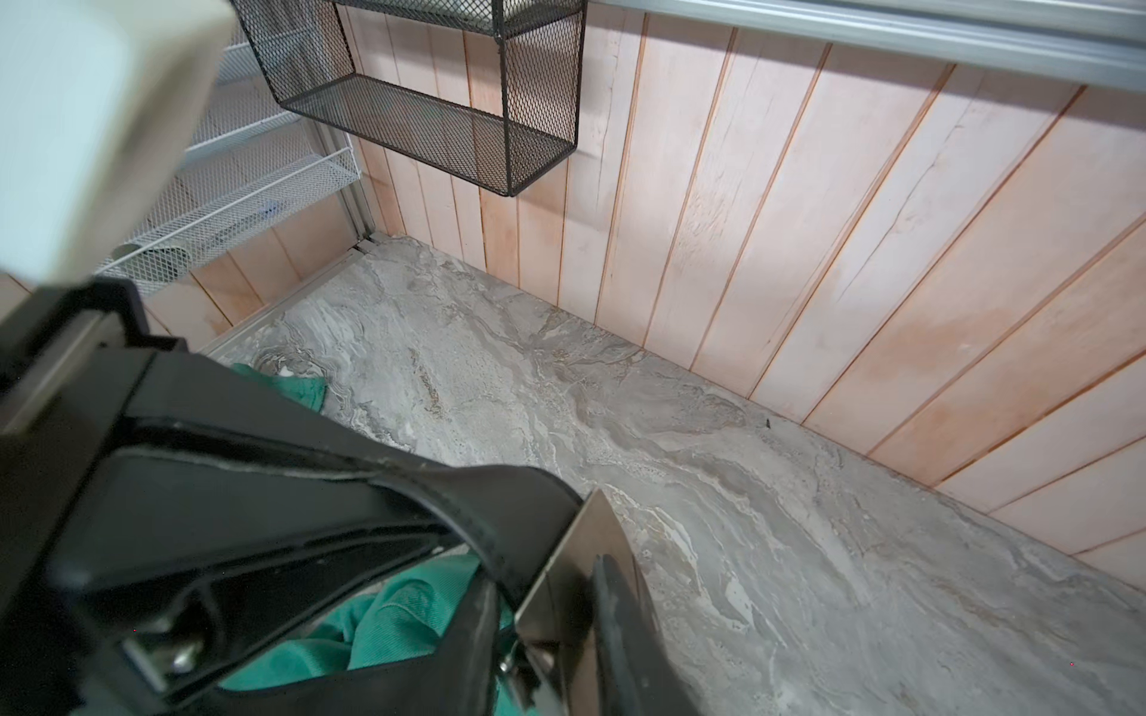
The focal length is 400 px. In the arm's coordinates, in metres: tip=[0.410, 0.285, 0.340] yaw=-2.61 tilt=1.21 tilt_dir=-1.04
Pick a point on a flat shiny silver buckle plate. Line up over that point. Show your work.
Flat shiny silver buckle plate: at (573, 573)
Spot straight below the gripper: (553, 581)
Gap right in the picture ~ 0.004 m
Gap up in the picture ~ 0.000 m
Picture right, in the arm's axes = (cos(yaw), sin(yaw)) = (cos(-2.61), sin(-2.61)) = (-0.862, -0.507)
Picture up, in the arm's axes = (-sin(yaw), cos(yaw)) = (0.507, -0.862)
Move = gap right * picture right + gap up * picture up = 0.004 * (-0.862, -0.507) + 0.000 * (0.507, -0.862) = (-0.003, -0.002) m
Target = tip + move = (0.410, 0.285) + (-0.003, -0.002) = (0.407, 0.283) m
Distance to move = sqrt((-0.003)**2 + (-0.002)**2) = 0.004 m
Already lined up (within 0.02 m)? 0.004 < 0.02, so yes
